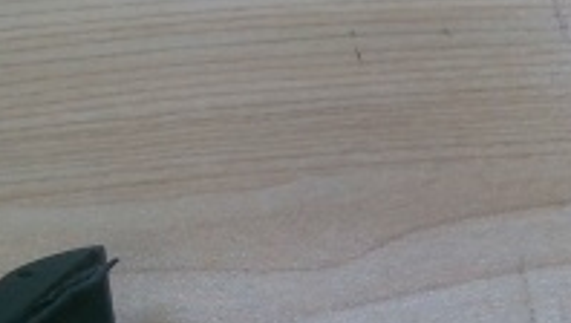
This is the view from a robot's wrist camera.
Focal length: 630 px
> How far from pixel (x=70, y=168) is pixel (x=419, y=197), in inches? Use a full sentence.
The vector from pixel (x=419, y=197) to pixel (x=70, y=168) has a length of 2.5 inches.
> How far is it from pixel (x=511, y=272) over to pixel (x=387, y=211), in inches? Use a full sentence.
The direct distance between pixel (x=511, y=272) and pixel (x=387, y=211) works out to 0.9 inches.
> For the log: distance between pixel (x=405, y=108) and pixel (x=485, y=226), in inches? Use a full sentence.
As the crow flies, pixel (x=405, y=108) to pixel (x=485, y=226) is 1.1 inches.
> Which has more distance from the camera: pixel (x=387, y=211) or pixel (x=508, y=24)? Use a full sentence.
Of pixel (x=508, y=24) and pixel (x=387, y=211), the more distant from the viewpoint is pixel (x=508, y=24).
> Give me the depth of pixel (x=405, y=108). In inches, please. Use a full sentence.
Pixel (x=405, y=108) has a depth from the camera of 4.8 inches.
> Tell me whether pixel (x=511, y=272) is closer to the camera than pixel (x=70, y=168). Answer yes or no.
yes
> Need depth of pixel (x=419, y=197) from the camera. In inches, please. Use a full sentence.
The distance between the lens and pixel (x=419, y=197) is 4.3 inches.
